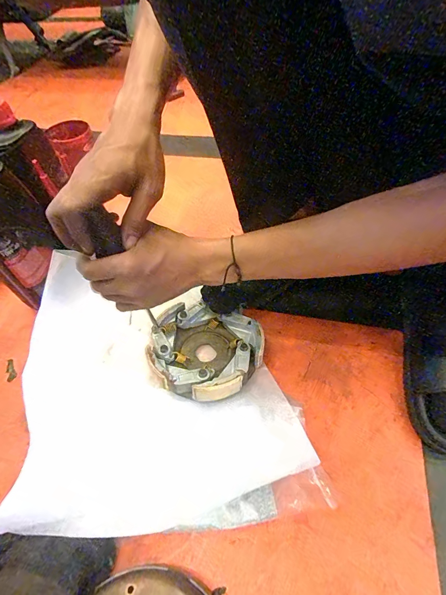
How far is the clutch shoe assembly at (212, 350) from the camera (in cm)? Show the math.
Edges: (146, 350), (264, 350)
Physical span ≈ 15.0 cm
Span in pixels = 264 - 146 = 118 px
Focal length ≈ 310 px
Depth = focal length · physical span / span in pixels = 310 · 15.0 / 118 = 39.4 cm
